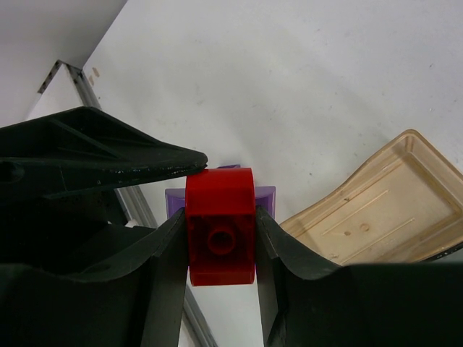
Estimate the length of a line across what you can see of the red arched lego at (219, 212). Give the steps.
True span: about 5.6 cm
Endpoints: (218, 169), (223, 284)
Span in the image = sqrt((223 - 218)^2 + (284 - 169)^2) = 115 px
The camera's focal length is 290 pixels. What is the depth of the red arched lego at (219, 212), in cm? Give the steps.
Distance from the camera = focal length * true span / span in the image = 290 * 5.6 / 115 = 14.1 cm
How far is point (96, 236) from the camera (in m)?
0.18
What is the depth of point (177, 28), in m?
0.43
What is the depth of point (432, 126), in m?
0.25
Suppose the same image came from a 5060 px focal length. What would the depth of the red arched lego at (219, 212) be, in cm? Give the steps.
Distance from the camera = focal length * true span / span in the image = 5060 * 5.6 / 115 = 246.4 cm
